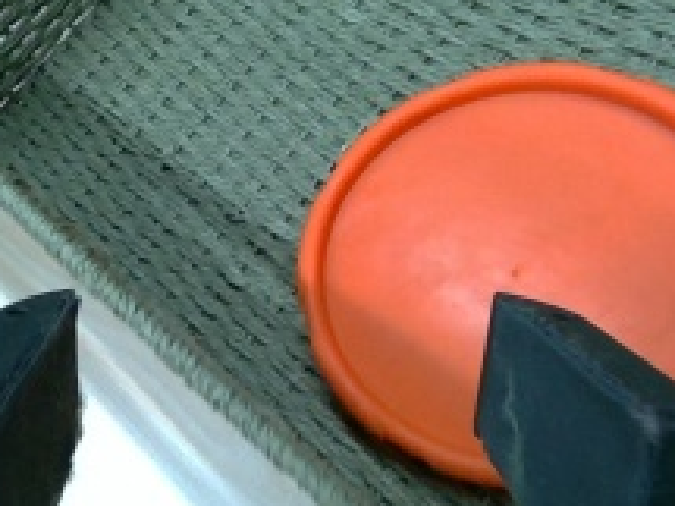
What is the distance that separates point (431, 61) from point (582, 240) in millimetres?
112

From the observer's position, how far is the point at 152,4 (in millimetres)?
372

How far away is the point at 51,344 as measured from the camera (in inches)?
3.18

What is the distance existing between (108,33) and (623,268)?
0.936ft

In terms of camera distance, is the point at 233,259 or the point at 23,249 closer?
the point at 233,259

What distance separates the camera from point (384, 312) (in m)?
0.250

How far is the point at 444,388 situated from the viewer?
0.236 m

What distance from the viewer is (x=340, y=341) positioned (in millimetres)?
249

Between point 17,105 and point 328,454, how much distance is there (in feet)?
0.864

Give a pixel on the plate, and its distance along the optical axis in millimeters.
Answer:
(557, 243), 247 millimeters

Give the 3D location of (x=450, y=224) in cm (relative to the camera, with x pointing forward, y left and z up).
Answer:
(25.8, -3.9, 1.0)

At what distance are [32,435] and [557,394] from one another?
63 mm

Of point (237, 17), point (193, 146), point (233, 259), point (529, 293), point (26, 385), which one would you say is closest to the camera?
point (26, 385)

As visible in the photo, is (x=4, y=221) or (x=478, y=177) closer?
(x=478, y=177)

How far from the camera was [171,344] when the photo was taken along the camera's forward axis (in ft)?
0.501

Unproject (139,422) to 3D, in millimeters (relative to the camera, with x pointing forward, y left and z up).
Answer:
(276, 83, -72)

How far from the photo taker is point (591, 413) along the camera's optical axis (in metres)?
0.082

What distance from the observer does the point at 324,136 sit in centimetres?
30.8
